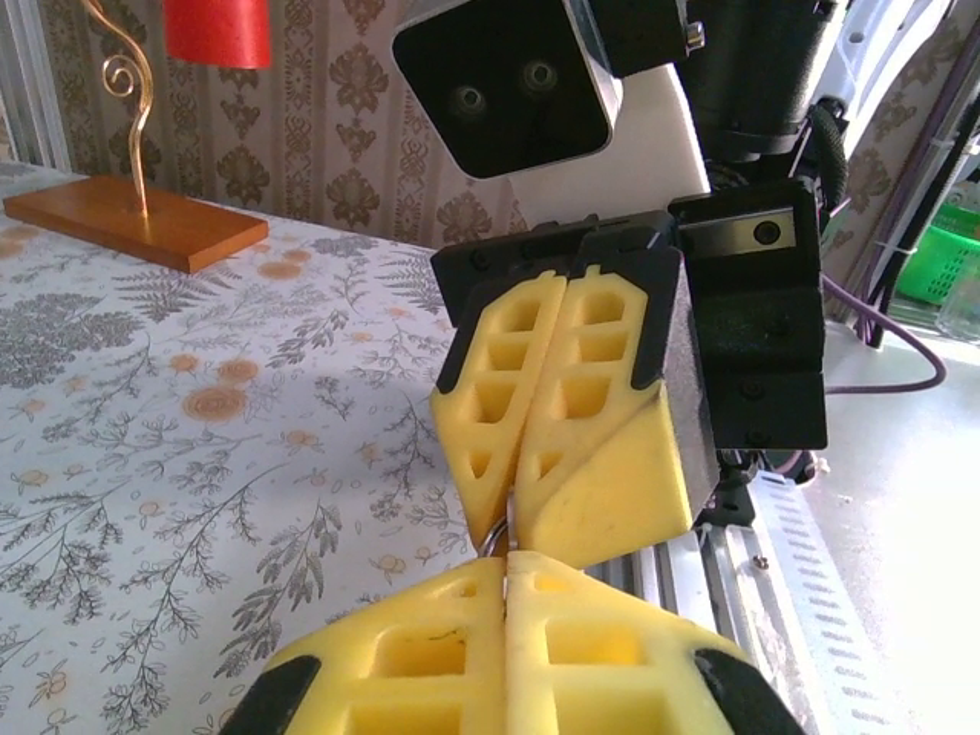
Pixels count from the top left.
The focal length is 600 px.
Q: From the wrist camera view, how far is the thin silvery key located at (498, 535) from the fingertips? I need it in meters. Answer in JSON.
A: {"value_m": 0.013}
